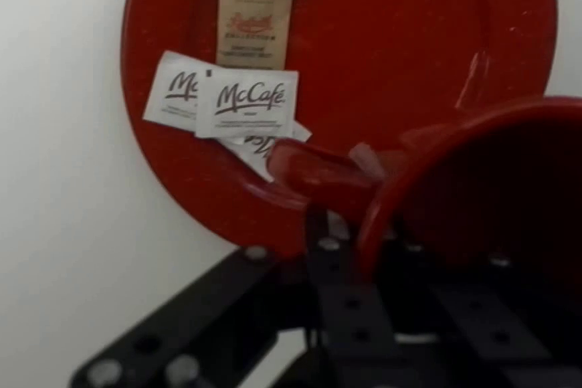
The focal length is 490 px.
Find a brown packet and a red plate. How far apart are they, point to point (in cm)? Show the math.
Brown packet: at (255, 8), depth ≈ 29.1 cm
Red plate: at (424, 29), depth ≈ 30.7 cm
Offset across the image ≈ 10.6 cm
Depth offset = 30.7 - 29.1 = 1.6 cm
Total distance = √(offset across the image² + depth offset²) = √(10.6² + 1.6²) = 10.7 cm
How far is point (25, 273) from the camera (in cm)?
33.5
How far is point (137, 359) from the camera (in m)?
0.087
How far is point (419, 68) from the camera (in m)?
0.315
